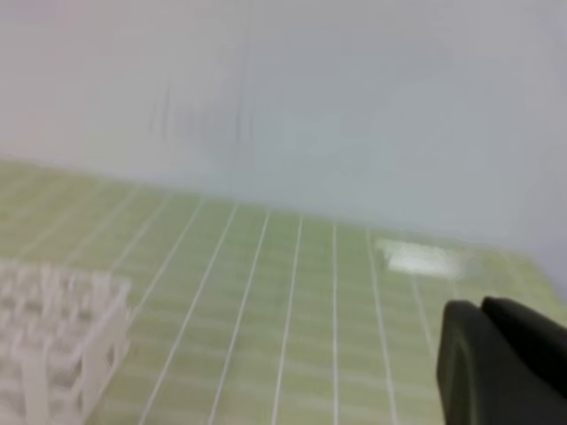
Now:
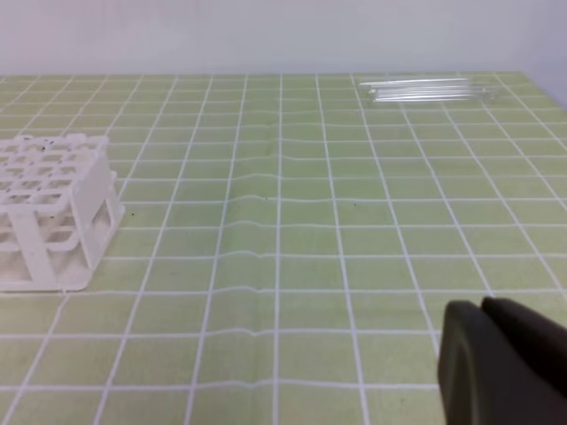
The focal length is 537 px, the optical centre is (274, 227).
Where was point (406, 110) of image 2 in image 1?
[417, 283]
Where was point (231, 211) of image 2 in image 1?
[232, 369]
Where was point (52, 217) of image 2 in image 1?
[61, 365]
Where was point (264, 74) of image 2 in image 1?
[285, 213]
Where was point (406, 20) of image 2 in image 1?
[426, 192]
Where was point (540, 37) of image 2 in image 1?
[551, 232]
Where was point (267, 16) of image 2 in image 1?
[298, 163]
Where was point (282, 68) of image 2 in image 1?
[303, 210]
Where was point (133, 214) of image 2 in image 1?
[136, 350]
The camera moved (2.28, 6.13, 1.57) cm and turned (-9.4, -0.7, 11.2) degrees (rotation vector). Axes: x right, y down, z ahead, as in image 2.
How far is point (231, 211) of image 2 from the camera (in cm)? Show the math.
Match in image 1: (232, 369)
Lens distortion: small
Without the rotation = (232, 369) rotated by (9.4, 0.7, -11.2) degrees = (259, 283)
Shift in y = 283 − 211 = 72 px
Pixels from centre = 283 − 227 = 56 px
Depth = (focal length × move down − pixels from centre × move ahead) ÷ shift = (537 × 6.13 − 56 × 1.57) ÷ 72 = (3291.81 − 87.92) ÷ 72 = 3203.89 ÷ 72 = 44.5 cm
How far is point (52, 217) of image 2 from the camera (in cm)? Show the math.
Match in image 1: (61, 365)
Lens distortion: small
Without the rotation = (61, 365) rotated by (9.4, 0.7, -11.2) degrees = (97, 310)
Shift in y = 310 − 217 = 93 px
Pixels from centre = 310 − 227 = 83 px
Depth = (focal length × move down − pixels from centre × move ahead) ÷ shift = (537 × 6.13 − 83 × 1.57) ÷ 93 = (3291.81 − 130.31) ÷ 93 = 3161.5 ÷ 93 = 34.0 cm
